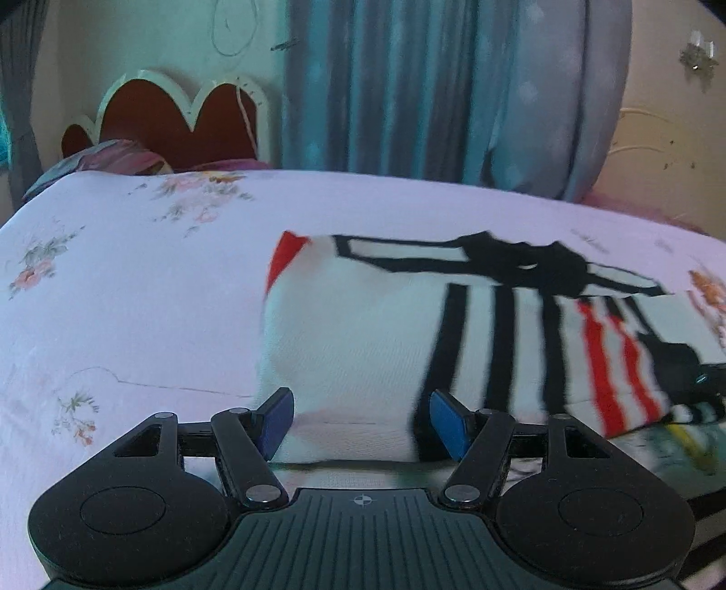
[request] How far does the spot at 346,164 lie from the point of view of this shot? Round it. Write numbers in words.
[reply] One hundred forty-two centimetres.
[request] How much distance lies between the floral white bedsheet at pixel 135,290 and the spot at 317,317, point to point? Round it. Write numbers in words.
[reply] Seventeen centimetres.
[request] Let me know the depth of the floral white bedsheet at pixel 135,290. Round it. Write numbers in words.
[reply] Twenty-five centimetres.
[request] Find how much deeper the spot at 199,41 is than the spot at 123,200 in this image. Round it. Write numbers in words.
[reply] Sixty-nine centimetres.
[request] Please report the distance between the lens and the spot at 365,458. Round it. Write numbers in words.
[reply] Fifteen centimetres.
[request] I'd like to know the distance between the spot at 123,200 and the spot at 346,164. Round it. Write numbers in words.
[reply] One hundred eighteen centimetres.
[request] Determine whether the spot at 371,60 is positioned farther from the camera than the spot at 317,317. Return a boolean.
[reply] True
